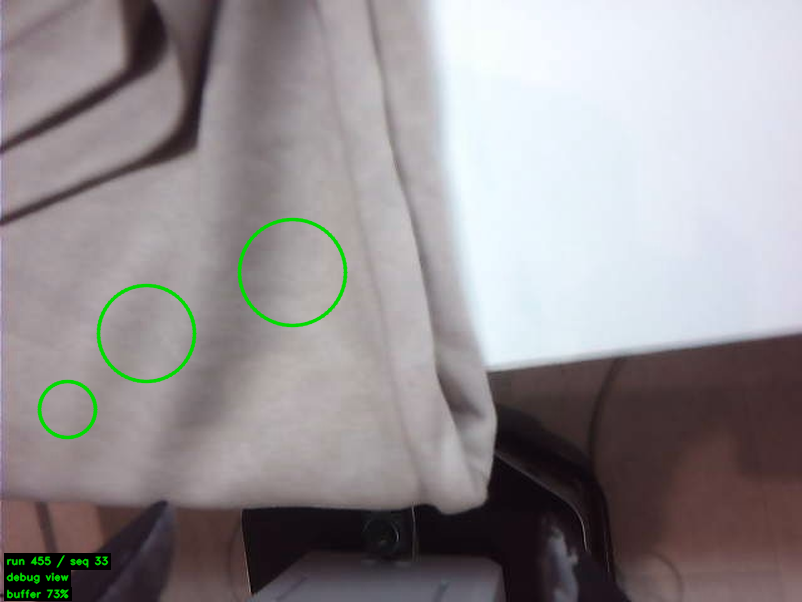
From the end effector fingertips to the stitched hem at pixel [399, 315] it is 4 cm.
